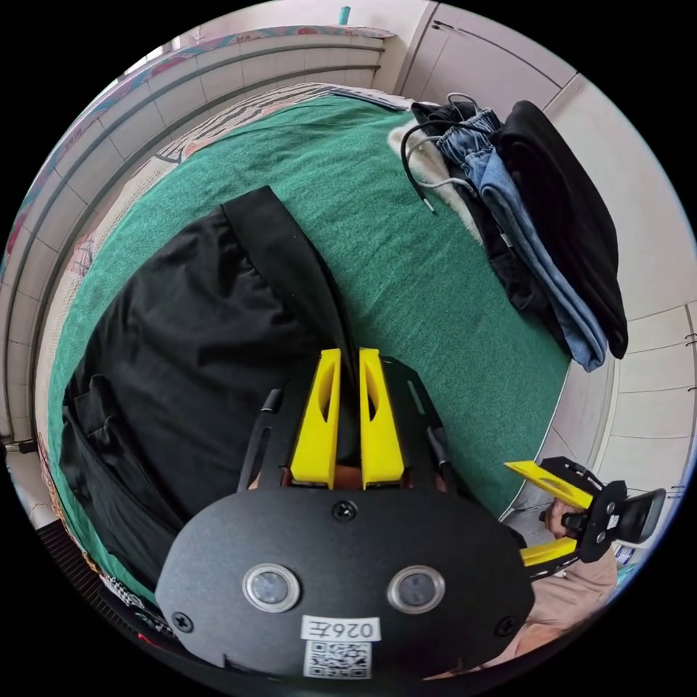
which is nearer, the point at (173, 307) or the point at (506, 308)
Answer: the point at (173, 307)
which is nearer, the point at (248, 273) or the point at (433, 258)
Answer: the point at (248, 273)
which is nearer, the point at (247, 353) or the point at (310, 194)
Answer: the point at (247, 353)
